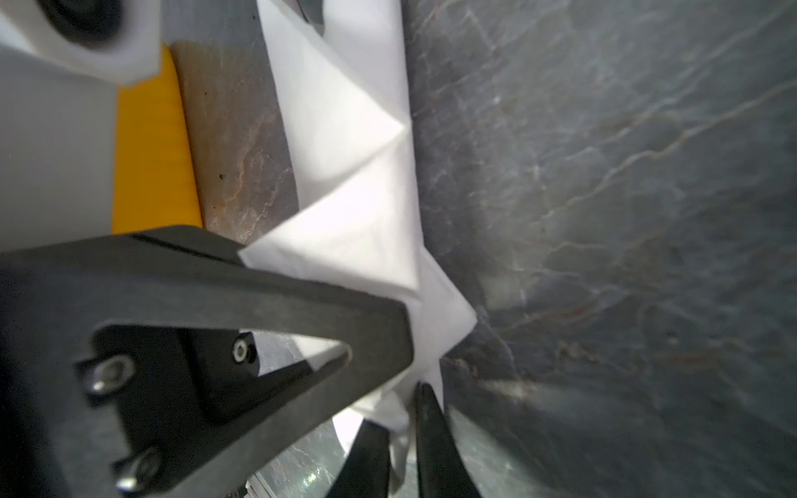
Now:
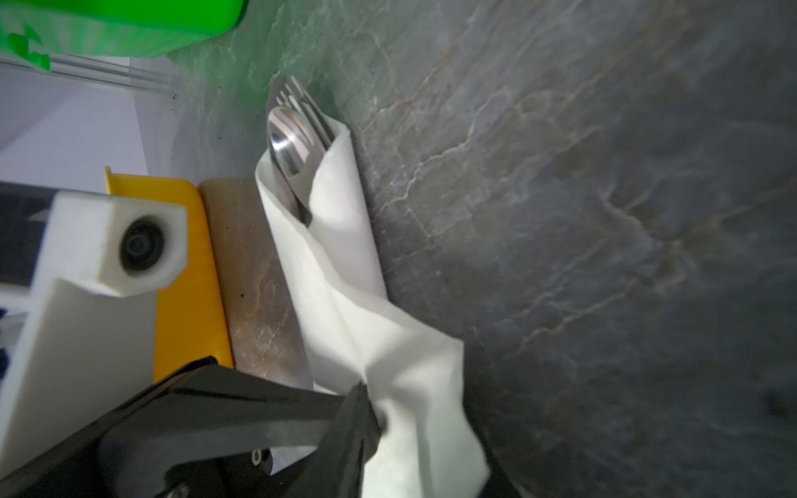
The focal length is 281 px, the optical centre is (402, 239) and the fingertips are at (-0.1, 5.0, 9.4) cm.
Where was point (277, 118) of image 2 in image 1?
out of view
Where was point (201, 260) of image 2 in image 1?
[172, 135]
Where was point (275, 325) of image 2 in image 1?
[261, 207]
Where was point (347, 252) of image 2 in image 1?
[368, 63]
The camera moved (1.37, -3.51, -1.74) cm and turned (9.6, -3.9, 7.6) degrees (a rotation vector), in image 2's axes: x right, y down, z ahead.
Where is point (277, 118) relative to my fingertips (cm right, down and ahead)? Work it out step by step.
Same point in image 1: out of view, so can't triangulate
Estimated depth ~ 11.6 cm
Right of the camera ~ -5.2 cm
Down from the camera ~ -4.7 cm
Offset = (right, down, depth) - fingertips = (-5.2, -4.7, 11.6) - (-0.1, 5.0, 9.4) = (-5.1, -9.7, 2.2) cm
Between the fingers? no
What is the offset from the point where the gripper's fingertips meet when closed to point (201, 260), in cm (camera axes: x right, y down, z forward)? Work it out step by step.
Same point in image 1: (172, 135)
Lens distortion: small, but non-square pixels can throw off triangulation
Estimated depth ~ 26.9 cm
Right of the camera ~ -19.4 cm
Down from the camera ~ 1.9 cm
Offset = (right, down, depth) - fingertips = (-19.4, 1.9, 26.9) - (-0.1, 5.0, 9.4) = (-19.3, -3.1, 17.5) cm
Between the fingers? no
